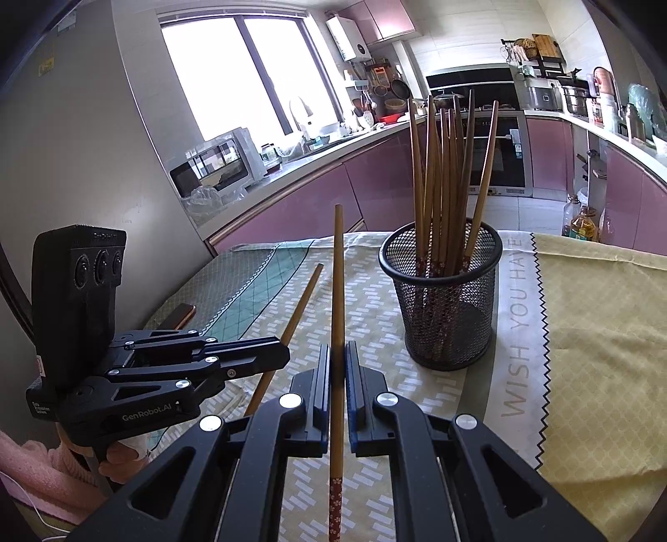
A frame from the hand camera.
Question: Tell me which of the point at (x=296, y=154) and the point at (x=357, y=267) is more distant from the lens.
A. the point at (x=357, y=267) B. the point at (x=296, y=154)
Answer: B

Question: I'd like the distance from the camera to the point at (x=288, y=291).
A. 14.4 in B. 8.2 in
Answer: A

Question: What is the true 3D distance from the point at (x=288, y=291) to the point at (x=357, y=267)?
A. 2.8 in B. 4.1 in
Answer: B

Question: Depth estimate for the point at (x=426, y=181), please.
A. 5.1 in B. 7.3 in
Answer: B

Question: Where along the depth axis is the point at (x=400, y=360), counting from the camera?
A. 5.8 in B. 8.5 in
Answer: B

Question: What distance separates the point at (x=497, y=200) from the camera?
A. 148.8 in B. 70.2 in
Answer: B

Question: Estimate the distance that separates the point at (x=296, y=154) and the point at (x=529, y=175).
A. 131.6 in B. 73.4 in
Answer: B

Question: camera to the point at (x=529, y=175) distance pls
A. 27.9 in B. 59.9 in
Answer: B

